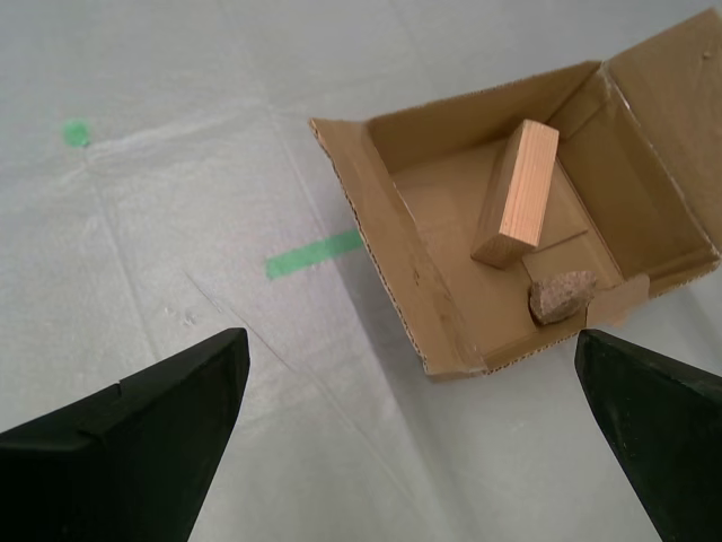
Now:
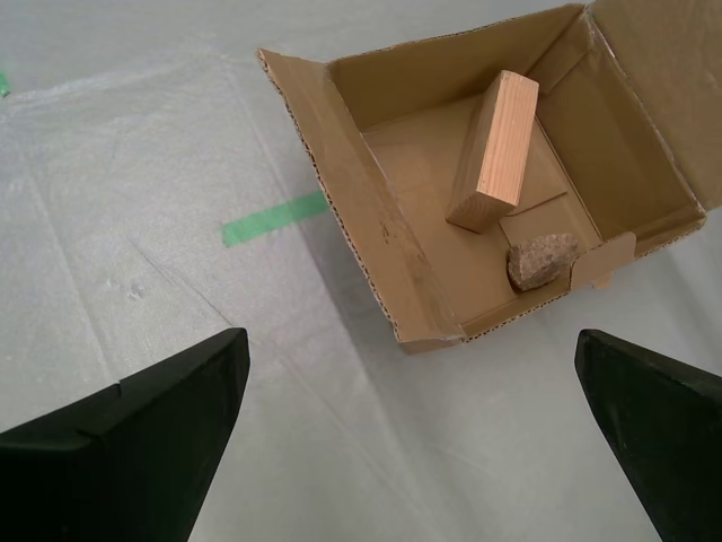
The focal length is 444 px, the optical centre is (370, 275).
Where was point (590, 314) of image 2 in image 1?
hidden
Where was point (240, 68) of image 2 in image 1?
[285, 117]
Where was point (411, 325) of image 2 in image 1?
[437, 359]
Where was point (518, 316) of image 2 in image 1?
[536, 351]
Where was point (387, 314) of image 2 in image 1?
[417, 349]
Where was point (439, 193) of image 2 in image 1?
[464, 231]
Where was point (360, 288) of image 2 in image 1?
[390, 319]
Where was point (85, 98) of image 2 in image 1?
[150, 146]
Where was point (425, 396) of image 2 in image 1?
[450, 423]
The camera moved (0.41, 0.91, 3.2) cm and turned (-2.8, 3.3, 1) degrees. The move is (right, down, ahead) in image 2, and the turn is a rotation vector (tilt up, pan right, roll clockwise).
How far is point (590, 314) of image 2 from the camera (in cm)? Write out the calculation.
Match in image 1: hidden, so can't triangulate
Depth by eye ≈ 41.4 cm
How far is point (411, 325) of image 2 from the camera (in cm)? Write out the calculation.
Match in image 1: (437, 359)
Lens distortion: small
With the camera's turn undone = (437, 359) rotated by (2.8, -3.3, -1) degrees = (412, 335)
Parallax in y = 335 - 325 = 10 px
Pixels from centre = 335 - 275 = 60 px
Depth = (focal length × move down - pixels from centre × move ahead) / parallax = (444 × 0.91 - 60 × 3.2) / 10 = (404.04 - 192) / 10 = 212.04 / 10 = 21.2 cm
